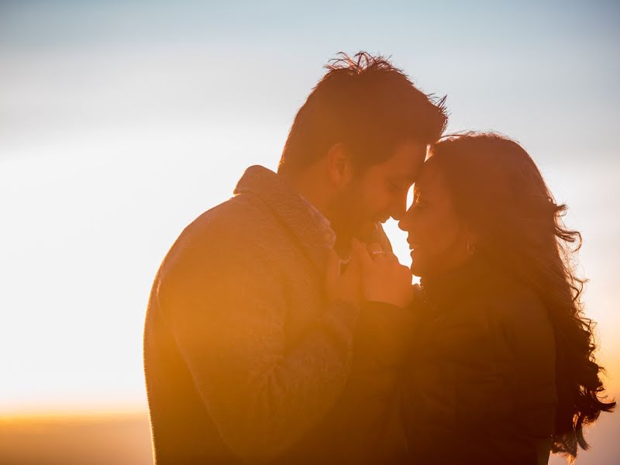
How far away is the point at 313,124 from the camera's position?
394 cm

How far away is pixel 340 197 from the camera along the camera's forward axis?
3.83 m

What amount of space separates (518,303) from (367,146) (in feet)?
4.03

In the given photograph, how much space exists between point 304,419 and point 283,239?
0.88 metres

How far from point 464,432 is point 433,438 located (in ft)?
0.64

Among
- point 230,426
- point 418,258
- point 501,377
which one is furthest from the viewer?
point 418,258

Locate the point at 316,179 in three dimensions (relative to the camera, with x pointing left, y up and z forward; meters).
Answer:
(-0.04, 0.31, 3.81)

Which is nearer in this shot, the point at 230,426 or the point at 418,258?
the point at 230,426

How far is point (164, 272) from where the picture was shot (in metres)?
3.02

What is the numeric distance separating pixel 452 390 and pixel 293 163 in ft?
5.20

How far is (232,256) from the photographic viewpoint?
2.95 metres

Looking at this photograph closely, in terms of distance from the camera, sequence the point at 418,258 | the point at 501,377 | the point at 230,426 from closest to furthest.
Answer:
the point at 230,426, the point at 501,377, the point at 418,258

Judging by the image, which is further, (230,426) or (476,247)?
(476,247)

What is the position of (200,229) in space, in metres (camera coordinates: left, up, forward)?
(0.50, 0.02, 3.04)

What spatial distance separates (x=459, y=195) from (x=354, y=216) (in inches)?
25.2

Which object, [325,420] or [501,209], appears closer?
[325,420]

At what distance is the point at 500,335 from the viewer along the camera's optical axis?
3.30 meters

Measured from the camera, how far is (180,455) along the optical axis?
3007 millimetres

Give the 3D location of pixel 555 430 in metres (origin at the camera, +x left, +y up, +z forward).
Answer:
(-1.45, -1.17, 3.87)

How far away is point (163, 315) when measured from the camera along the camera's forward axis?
299 cm

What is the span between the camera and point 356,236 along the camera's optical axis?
4.00 metres

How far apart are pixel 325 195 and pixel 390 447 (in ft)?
4.75

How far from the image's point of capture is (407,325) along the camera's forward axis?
338 centimetres
